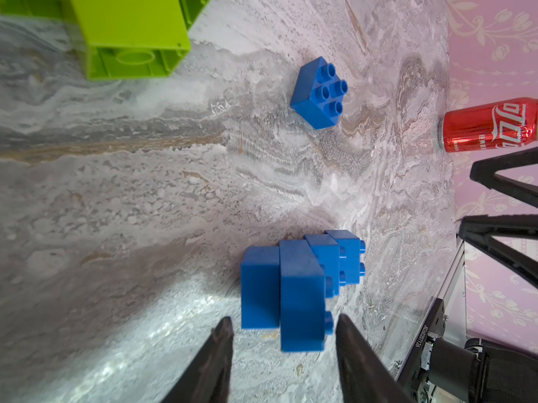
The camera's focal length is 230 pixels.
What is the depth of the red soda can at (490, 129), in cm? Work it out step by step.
True span ≈ 6.2 cm
Edges: (488, 104), (492, 148)
Span in pixels = √((492 - 488)² + (148 - 104)²) = 44 px
Depth = focal length × true span / span in pixels = 230 × 6.2 / 44 = 32.4 cm
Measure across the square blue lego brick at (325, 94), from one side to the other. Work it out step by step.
True span ≈ 3.7 cm
Edges: (295, 86), (342, 100)
Span in pixels = √((342 - 295)² + (100 - 86)²) = 49 px
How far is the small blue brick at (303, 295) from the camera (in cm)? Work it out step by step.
True span ≈ 1.9 cm
Edges: (281, 296), (324, 295)
Span in pixels = √((324 - 281)² + (296 - 295)²) = 43 px
Depth = focal length × true span / span in pixels = 230 × 1.9 / 43 = 10.2 cm
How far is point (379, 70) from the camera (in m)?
0.24
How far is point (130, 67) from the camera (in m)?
0.10
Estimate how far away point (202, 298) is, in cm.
12.4
